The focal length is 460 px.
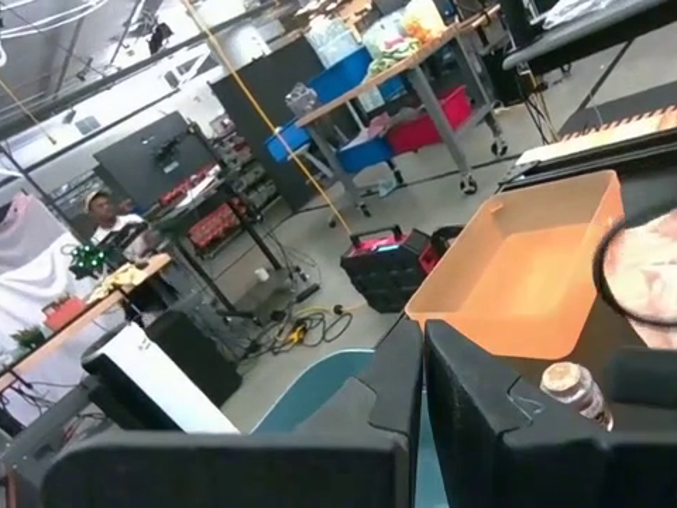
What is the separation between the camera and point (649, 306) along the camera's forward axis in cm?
39.7

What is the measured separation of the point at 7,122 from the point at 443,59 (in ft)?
13.174

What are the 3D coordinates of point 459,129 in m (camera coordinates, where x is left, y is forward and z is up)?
(-0.874, 3.234, 0.901)

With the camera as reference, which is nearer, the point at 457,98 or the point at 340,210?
the point at 457,98

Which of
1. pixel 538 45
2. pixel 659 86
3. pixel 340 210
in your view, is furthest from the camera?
pixel 340 210

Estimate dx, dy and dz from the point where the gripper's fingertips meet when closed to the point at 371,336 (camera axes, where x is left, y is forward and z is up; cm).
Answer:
(-16.3, 233.6, -42.2)

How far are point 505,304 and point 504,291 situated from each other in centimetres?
2.5

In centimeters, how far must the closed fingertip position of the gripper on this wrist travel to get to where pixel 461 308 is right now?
49.8

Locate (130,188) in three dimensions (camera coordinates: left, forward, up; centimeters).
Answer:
(134.8, 311.4, 42.9)

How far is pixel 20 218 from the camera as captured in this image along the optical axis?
392.1 centimetres

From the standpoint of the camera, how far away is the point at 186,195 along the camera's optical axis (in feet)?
10.635

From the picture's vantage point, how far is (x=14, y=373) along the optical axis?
7.741 feet

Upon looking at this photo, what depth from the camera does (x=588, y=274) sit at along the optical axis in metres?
0.449

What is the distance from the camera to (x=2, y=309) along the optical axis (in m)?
3.696

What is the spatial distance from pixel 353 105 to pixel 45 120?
3045 millimetres

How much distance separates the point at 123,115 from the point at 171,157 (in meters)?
2.346

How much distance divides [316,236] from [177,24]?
9.827 ft

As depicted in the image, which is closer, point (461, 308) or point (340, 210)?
point (461, 308)

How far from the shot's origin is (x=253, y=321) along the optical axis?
3.508 metres

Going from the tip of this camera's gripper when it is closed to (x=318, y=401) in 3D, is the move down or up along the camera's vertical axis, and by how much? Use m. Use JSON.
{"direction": "down", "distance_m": 0.116}

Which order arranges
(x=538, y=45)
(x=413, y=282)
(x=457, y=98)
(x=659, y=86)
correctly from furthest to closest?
(x=457, y=98) > (x=659, y=86) > (x=413, y=282) > (x=538, y=45)

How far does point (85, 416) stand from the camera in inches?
108.86

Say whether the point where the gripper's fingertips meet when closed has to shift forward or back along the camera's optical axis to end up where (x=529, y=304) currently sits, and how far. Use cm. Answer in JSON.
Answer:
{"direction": "forward", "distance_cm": 40.6}

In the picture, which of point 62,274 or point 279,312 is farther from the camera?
point 62,274

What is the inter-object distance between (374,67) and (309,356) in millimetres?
1981

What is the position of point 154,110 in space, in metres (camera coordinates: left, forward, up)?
(2.008, 5.224, 1.577)

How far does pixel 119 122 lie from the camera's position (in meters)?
5.030
